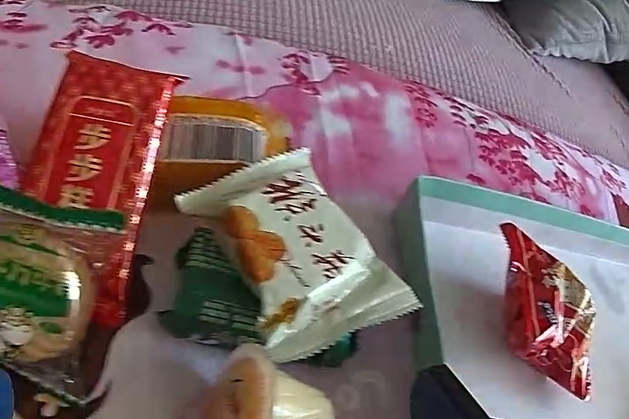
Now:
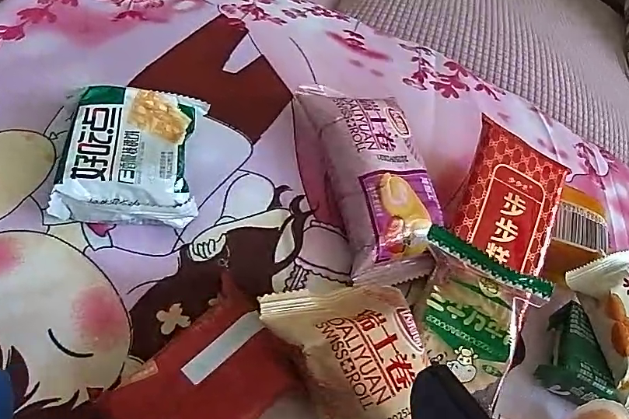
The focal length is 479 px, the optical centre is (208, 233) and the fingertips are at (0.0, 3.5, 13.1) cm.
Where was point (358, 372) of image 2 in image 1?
out of view
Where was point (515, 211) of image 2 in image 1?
[95, 143]
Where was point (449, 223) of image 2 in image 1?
[22, 176]
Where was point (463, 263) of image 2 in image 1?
[9, 213]
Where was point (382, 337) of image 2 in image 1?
out of view
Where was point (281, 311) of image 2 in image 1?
out of view
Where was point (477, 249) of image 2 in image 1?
[41, 195]
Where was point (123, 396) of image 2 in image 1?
out of view
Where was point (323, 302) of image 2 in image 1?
out of view
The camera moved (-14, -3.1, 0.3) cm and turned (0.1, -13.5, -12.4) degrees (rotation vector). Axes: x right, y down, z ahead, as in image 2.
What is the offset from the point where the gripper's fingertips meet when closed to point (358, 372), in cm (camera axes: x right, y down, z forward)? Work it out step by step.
Same point in image 1: out of view, so can't triangulate
Depth ≈ 14.2 cm
Right of the camera ≈ 4.7 cm
Down from the camera ≈ 4.4 cm
Offset = (right, down, depth) - fingertips = (4.7, 4.4, 14.2) - (0.0, 3.5, 13.1) = (4.7, 0.9, 1.1) cm
Between the fingers? maybe
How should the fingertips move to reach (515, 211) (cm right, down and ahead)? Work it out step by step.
Same point in image 1: (95, 143)
Lens distortion: too large to triangulate
Depth ≈ 19.7 cm
Right of the camera ≈ 14.8 cm
Down from the camera ≈ -1.1 cm
Offset = (right, down, depth) - fingertips = (14.8, -1.1, 19.7) - (0.0, 3.5, 13.1) = (14.8, -4.6, 6.6) cm
Between the fingers? no
